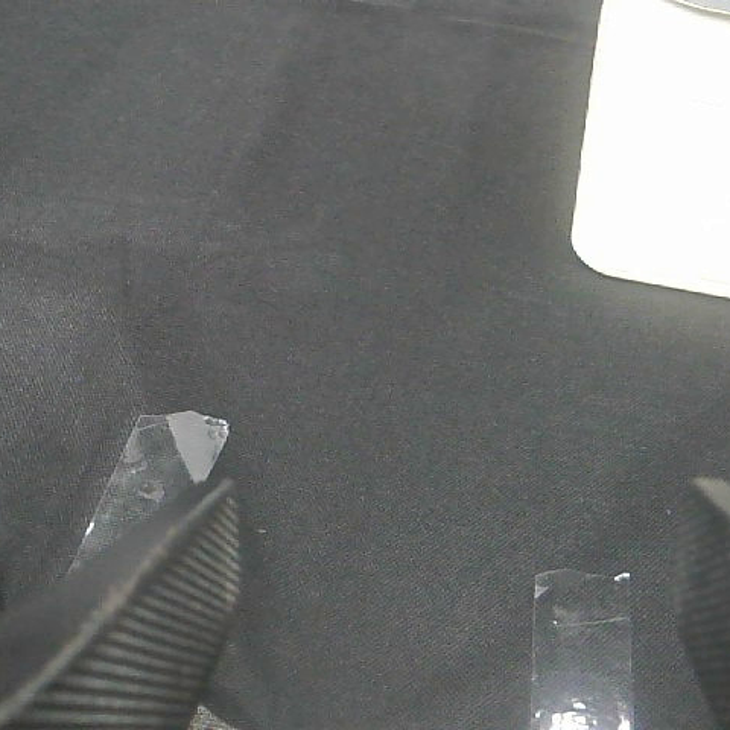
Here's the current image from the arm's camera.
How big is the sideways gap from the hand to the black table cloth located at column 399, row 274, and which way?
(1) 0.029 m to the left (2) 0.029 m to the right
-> 1
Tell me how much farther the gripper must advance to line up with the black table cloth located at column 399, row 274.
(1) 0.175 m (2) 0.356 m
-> 2
